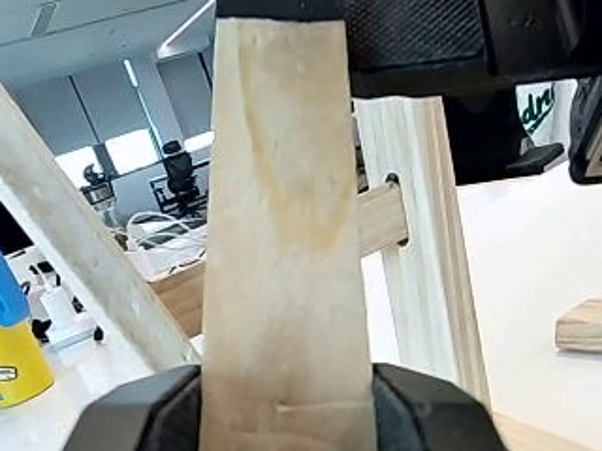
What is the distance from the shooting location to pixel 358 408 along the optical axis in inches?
3.54

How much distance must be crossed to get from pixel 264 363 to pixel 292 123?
0.045 m

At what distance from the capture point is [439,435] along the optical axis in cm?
6.6

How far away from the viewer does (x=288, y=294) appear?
0.099 metres

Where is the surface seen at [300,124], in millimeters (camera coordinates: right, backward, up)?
(0, -111, 18)

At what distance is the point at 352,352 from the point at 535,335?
31.1 cm

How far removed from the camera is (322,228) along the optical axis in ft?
0.342

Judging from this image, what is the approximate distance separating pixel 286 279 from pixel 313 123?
3.0 cm

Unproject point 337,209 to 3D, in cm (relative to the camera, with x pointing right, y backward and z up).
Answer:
(0.7, -10.6, 0.3)

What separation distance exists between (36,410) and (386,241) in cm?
46.8

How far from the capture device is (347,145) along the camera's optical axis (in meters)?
0.111

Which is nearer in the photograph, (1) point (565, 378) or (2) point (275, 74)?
(2) point (275, 74)

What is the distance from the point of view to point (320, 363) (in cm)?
9.4

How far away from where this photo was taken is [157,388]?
0.265 feet

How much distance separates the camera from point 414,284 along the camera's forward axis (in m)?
0.245

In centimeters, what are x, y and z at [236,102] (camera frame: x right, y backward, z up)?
(-1.2, -11.2, 2.2)

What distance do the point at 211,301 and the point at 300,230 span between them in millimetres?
21

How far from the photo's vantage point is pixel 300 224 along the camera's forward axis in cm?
10.4

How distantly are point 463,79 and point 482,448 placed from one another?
12.4 centimetres
